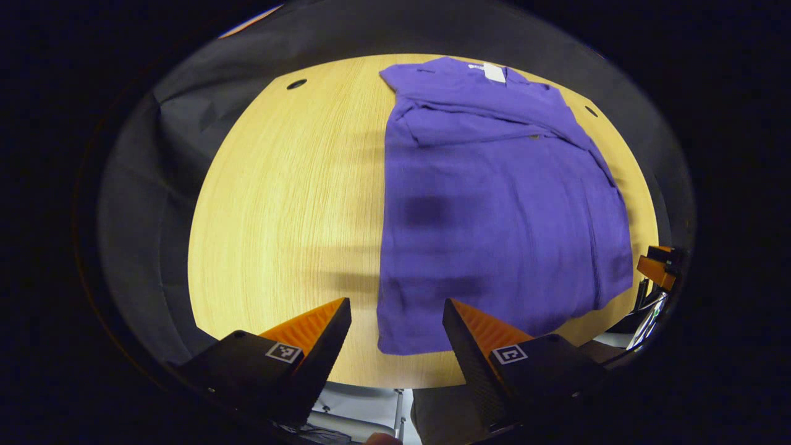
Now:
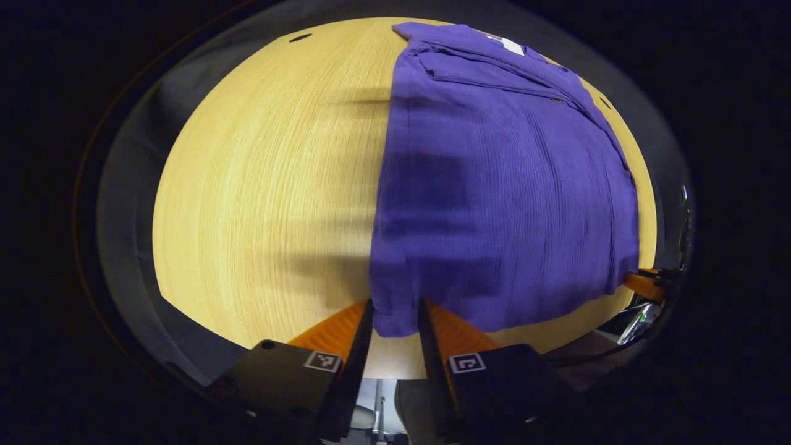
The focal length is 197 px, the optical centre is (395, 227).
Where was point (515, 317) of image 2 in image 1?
hidden
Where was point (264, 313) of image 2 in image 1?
hidden
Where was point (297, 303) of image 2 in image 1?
hidden
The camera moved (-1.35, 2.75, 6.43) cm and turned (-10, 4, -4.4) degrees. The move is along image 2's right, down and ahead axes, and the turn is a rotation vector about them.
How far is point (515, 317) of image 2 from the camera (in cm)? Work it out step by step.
In image 1: hidden, so can't triangulate
Estimated depth ≈ 13.3 cm
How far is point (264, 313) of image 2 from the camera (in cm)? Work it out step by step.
In image 1: hidden, so can't triangulate
Estimated depth ≈ 14.0 cm
